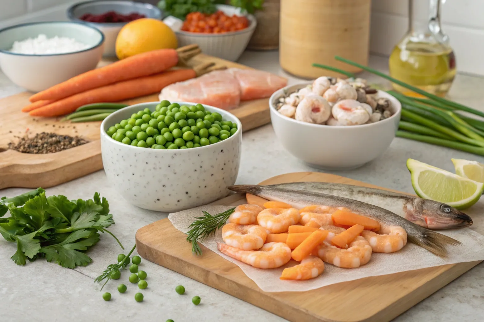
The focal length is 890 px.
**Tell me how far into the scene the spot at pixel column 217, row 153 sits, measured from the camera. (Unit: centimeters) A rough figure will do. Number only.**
86

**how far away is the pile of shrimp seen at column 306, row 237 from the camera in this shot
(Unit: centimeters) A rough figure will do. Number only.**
79

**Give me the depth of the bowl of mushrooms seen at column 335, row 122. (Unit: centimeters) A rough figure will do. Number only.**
93

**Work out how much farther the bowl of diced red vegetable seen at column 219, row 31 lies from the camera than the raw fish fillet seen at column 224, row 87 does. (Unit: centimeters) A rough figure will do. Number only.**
19

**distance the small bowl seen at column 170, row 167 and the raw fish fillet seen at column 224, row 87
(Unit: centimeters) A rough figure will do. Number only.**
27

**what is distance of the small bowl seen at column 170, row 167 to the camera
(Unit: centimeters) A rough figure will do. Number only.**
85

